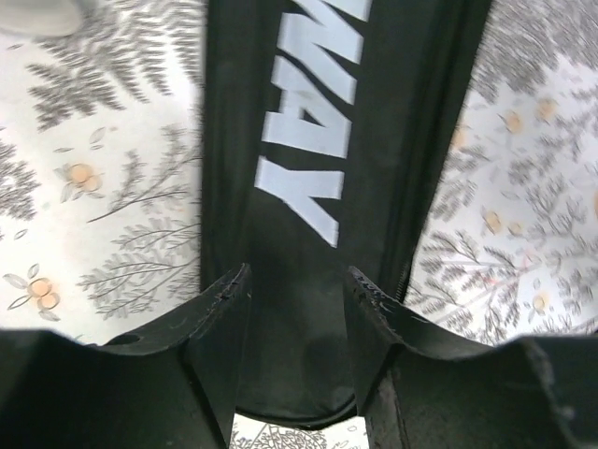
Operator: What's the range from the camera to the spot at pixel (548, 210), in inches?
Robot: 9.9 inches
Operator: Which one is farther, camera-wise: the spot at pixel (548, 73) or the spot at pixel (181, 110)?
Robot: The spot at pixel (548, 73)
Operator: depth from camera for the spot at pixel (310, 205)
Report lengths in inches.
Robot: 8.3 inches
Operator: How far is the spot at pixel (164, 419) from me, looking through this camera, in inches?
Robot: 2.4 inches
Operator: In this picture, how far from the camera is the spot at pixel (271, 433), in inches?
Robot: 8.2 inches
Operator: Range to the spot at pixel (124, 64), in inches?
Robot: 7.5 inches
